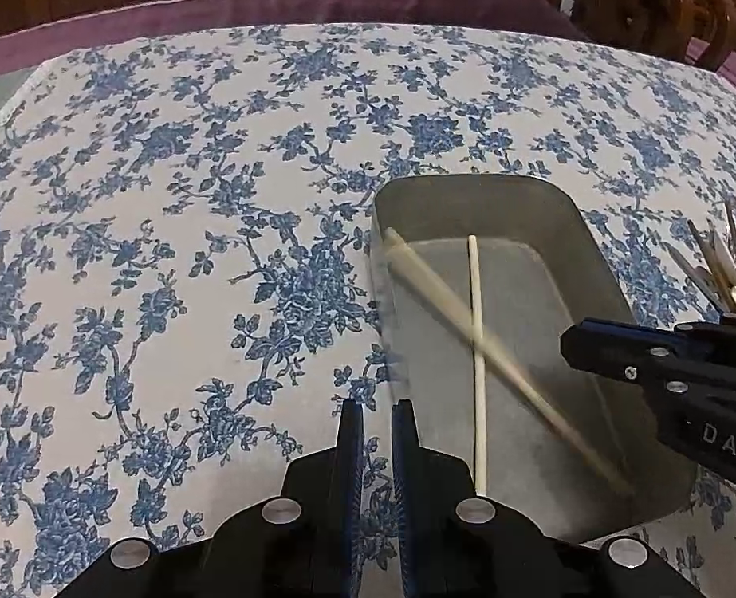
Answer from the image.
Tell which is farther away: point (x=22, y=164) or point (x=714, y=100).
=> The more distant is point (x=714, y=100).
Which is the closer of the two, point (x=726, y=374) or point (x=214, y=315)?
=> Closer: point (x=726, y=374)
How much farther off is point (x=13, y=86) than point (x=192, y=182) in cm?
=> I'd say 12.4 cm.
